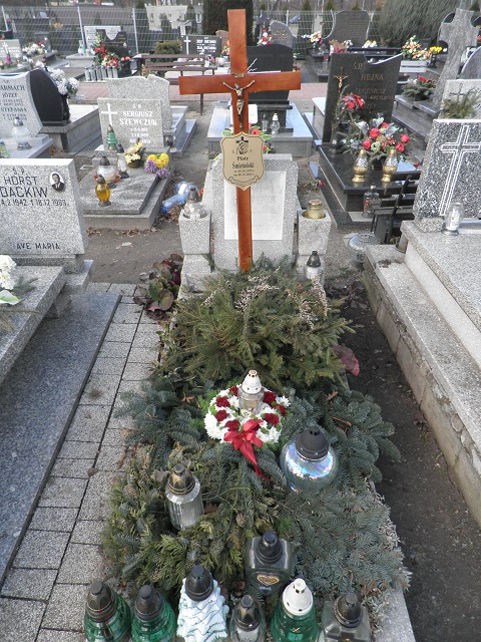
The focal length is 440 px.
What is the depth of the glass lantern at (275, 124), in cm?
570.8
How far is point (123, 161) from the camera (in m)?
4.381
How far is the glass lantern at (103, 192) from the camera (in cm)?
406.0
